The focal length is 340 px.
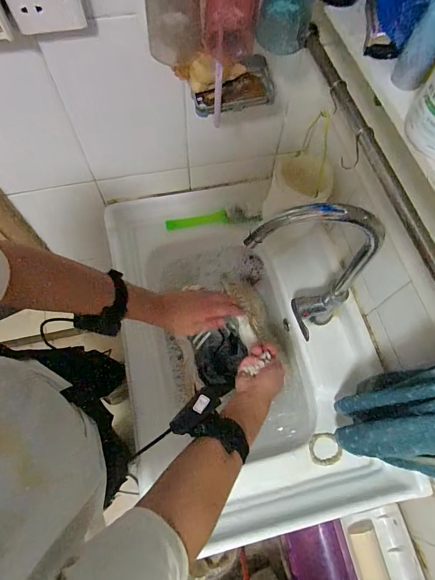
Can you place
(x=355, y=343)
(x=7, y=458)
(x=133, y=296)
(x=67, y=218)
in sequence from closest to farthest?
1. (x=7, y=458)
2. (x=133, y=296)
3. (x=355, y=343)
4. (x=67, y=218)

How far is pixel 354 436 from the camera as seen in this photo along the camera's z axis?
52.1 cm

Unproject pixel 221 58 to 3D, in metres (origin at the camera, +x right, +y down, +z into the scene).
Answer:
(0.005, -0.315, 0.464)

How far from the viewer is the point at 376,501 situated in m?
0.555

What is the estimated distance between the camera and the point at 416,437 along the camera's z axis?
39.9 cm

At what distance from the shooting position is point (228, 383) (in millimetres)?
663

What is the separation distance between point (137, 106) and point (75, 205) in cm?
25.4

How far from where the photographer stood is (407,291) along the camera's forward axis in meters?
0.558

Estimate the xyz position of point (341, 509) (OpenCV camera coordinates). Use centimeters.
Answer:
(20.3, 35.8, 55.7)

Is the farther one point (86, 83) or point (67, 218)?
point (67, 218)

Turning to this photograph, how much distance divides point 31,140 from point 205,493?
63.6cm

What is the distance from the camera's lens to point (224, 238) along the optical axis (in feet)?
2.642

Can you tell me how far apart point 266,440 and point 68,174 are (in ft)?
2.171

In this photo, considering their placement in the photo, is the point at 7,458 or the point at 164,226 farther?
the point at 164,226

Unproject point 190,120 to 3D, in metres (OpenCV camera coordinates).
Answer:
(-0.051, -0.322, 0.649)

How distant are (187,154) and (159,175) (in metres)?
0.078

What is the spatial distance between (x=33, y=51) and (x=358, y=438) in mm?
728

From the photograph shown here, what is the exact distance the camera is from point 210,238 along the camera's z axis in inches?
31.78

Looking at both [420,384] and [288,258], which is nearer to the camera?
[420,384]

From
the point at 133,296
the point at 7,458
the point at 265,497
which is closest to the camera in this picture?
the point at 7,458

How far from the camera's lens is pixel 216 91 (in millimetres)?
501

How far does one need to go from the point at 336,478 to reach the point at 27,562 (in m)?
0.509

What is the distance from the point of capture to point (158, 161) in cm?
71.5
